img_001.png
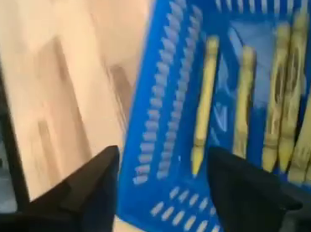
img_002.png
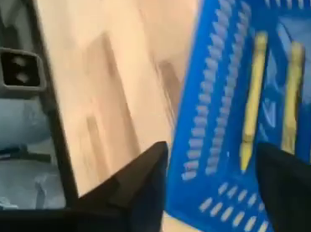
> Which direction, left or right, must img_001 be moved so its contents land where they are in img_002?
right
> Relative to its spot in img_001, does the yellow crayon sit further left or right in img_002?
right
